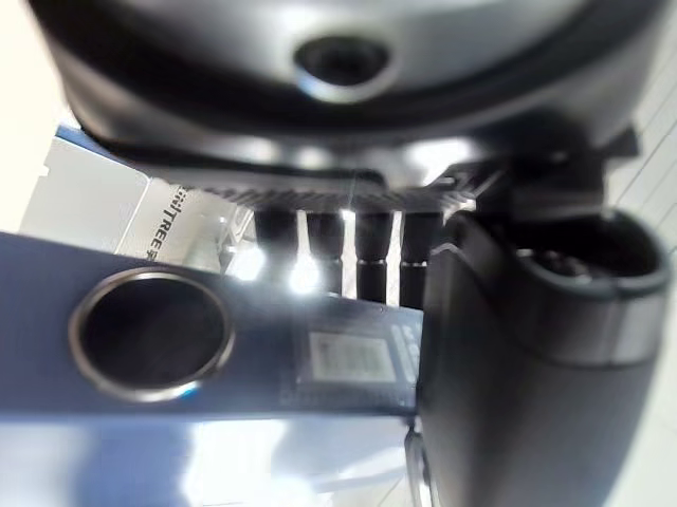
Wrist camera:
Point 348,192 appears at a camera distance of 2.7 inches.
Along the camera's viewing axis, the small tag located at 344,356 is 3.2 inches out.
Looking through the camera, point 84,461 is about 2.5 inches away.
Point 306,348 lies at roughly 3.1 inches from the camera.
